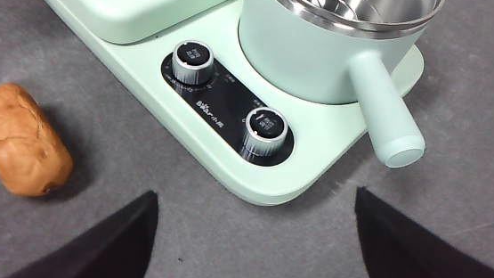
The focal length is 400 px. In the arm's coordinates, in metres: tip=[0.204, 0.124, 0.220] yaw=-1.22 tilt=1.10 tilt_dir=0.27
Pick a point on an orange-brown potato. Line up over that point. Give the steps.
Orange-brown potato: pixel (20, 139)
Spot straight below the gripper: below the image
Gap right in the image ≈ -0.147 m
Gap up in the image ≈ 0.111 m
Image right, in the arm's axes = (cos(yaw), sin(yaw)) = (cos(-1.22), sin(-1.22)) = (0.344, -0.939)
Image up, in the arm's axes = (-sin(yaw), cos(yaw)) = (0.939, 0.344)
Move = gap right * image right + gap up * image up = -0.147 * (0.344, -0.939) + 0.111 * (0.939, 0.344) = (0.054, 0.176) m
Target = tip + move = (0.204, 0.124) + (0.054, 0.176) = (0.258, 0.300) m
Distance to move = sqrt(0.054^2 + 0.176^2) = 0.184 m
Already lined up (within 0.02 m)? 0.184 >= 0.02, so no
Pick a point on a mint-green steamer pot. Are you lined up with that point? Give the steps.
Mint-green steamer pot: pixel (319, 48)
Spot straight below the gripper: below the image
Gap right in the image ≈ 0.059 m
Gap up in the image ≈ 0.170 m
Image right, in the arm's axes = (cos(yaw), sin(yaw)) = (cos(-1.22), sin(-1.22)) = (0.344, -0.939)
Image up, in the arm's axes = (-sin(yaw), cos(yaw)) = (0.939, 0.344)
Move = gap right * image right + gap up * image up = 0.059 * (0.344, -0.939) + 0.170 * (0.939, 0.344) = (0.180, 0.003) m
Target = tip + move = (0.204, 0.124) + (0.180, 0.003) = (0.384, 0.127) m
Distance to move = sqrt(0.180^2 + 0.003^2) = 0.180 m
Lined up (within 0.02 m)? 0.180 >= 0.02, so no
